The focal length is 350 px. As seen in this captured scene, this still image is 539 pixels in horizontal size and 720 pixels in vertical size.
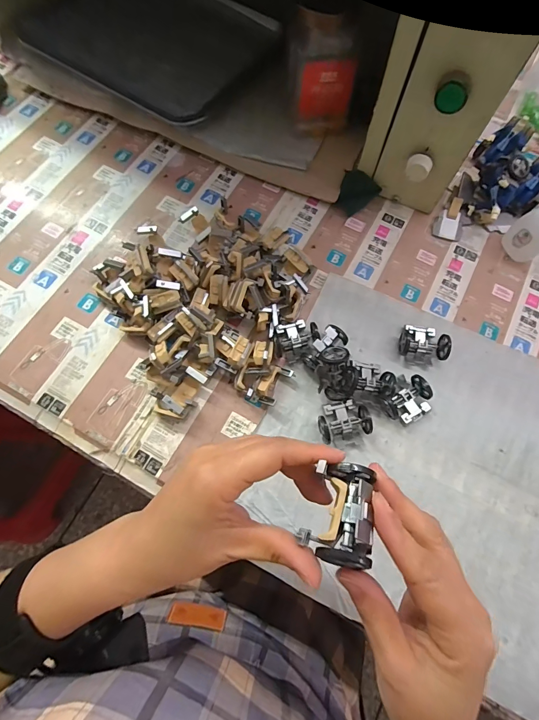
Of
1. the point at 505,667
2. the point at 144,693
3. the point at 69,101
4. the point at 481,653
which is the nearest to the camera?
the point at 481,653

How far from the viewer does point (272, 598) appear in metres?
0.404

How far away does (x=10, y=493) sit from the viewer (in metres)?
0.955

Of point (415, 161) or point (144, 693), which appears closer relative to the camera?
point (144, 693)

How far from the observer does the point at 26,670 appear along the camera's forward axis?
8.80 inches

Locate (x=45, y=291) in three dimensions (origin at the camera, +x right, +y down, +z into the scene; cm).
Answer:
(-24.6, -7.6, 39.6)

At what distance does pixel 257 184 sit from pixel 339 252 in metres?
0.141

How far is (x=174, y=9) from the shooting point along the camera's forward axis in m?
0.522

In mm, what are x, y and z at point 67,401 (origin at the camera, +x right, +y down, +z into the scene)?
(-201, 41, 362)

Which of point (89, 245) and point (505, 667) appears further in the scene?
point (89, 245)

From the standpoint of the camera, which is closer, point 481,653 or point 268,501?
point 481,653

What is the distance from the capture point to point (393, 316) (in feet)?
1.281

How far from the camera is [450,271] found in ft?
1.342

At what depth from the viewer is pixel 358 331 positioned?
0.385m

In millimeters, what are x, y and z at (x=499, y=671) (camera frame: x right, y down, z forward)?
(192, 258, 296)

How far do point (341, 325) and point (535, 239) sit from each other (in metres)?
0.239

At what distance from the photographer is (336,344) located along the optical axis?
35.2 cm

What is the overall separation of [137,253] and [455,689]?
386 millimetres

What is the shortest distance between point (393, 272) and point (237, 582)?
0.399 m

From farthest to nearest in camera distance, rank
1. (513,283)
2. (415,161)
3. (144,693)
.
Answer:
(513,283) → (415,161) → (144,693)

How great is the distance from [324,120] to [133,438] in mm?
432

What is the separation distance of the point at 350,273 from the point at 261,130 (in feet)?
0.720

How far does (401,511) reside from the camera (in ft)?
0.632
